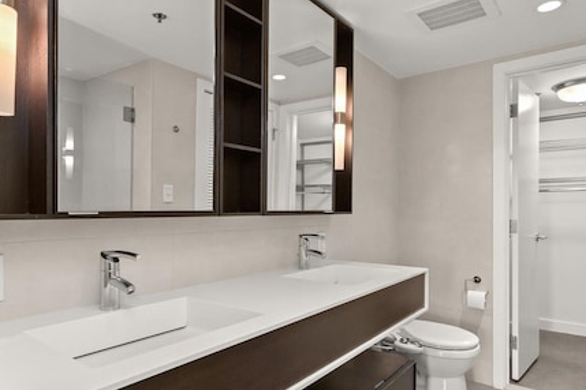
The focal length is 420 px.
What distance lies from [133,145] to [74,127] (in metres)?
0.20

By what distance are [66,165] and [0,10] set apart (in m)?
0.41

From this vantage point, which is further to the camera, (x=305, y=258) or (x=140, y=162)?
(x=305, y=258)

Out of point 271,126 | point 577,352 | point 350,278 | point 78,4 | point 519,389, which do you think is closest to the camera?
point 78,4

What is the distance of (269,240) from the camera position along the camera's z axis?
2.09 metres

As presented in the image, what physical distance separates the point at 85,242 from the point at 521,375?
3113 millimetres

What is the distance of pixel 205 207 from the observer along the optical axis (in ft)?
5.11

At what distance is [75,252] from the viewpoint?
1296mm

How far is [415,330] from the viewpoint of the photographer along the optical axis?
2.65 metres

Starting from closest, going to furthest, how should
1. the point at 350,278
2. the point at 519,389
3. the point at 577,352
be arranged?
the point at 350,278
the point at 519,389
the point at 577,352

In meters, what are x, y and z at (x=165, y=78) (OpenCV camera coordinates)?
(-0.45, -0.41, 1.47)

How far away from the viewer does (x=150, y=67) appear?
143 centimetres

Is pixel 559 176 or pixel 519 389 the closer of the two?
pixel 519 389

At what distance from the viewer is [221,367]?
3.35ft

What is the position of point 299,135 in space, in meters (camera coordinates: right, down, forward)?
(0.03, -0.30, 2.11)

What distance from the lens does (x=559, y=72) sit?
322 cm

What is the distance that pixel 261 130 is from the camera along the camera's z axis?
182 cm

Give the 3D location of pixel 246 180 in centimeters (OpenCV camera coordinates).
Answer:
(-21, -6, 186)

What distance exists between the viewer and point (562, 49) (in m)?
2.76

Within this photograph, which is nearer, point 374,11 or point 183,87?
point 183,87

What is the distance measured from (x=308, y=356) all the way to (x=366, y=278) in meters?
0.86

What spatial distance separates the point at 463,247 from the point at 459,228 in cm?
14

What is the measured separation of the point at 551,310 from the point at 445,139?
2.38 metres
